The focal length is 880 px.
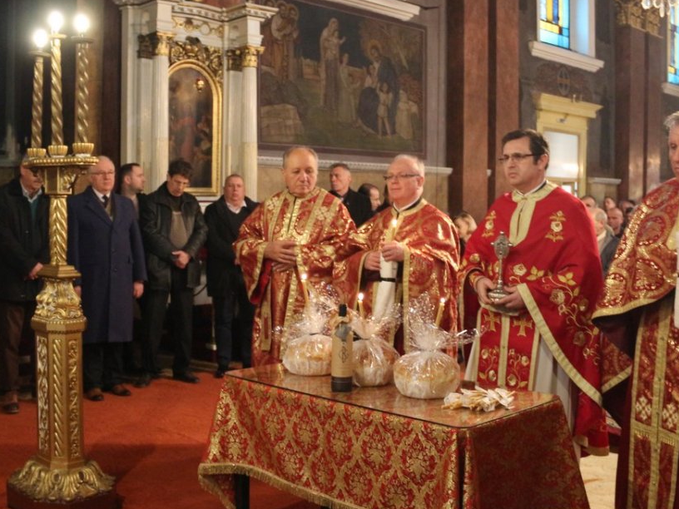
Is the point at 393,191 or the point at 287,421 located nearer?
the point at 287,421

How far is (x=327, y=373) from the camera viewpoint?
11.6 ft

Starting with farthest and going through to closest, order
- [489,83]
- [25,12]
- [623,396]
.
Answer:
[489,83], [25,12], [623,396]

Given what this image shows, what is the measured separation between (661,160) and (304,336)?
56.3 ft

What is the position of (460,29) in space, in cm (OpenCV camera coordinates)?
(181, -338, 1345)

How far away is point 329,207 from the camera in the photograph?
4942 millimetres

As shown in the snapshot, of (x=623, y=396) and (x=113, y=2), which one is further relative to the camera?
(x=113, y=2)

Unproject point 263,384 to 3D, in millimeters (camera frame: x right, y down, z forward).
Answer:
(-293, 500, 3381)

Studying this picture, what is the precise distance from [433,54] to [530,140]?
981 cm

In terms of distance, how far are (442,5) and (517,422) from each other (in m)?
11.5

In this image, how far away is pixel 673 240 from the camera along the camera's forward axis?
11.7ft

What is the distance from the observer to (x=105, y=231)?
6.54m

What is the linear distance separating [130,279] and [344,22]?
21.1 ft

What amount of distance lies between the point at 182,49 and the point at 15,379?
4.33 metres

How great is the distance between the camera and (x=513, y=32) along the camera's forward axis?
14320 mm

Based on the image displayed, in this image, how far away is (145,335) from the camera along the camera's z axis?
709cm

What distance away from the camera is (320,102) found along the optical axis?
11595mm

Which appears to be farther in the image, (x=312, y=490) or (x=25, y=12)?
(x=25, y=12)

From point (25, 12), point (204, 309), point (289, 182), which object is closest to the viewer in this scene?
point (289, 182)

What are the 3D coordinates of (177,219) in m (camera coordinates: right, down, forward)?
(-1.34, -0.29, 7.28)

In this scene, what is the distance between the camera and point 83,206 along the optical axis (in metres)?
6.51

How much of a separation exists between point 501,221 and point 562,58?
12.6 meters

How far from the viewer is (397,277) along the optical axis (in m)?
4.50
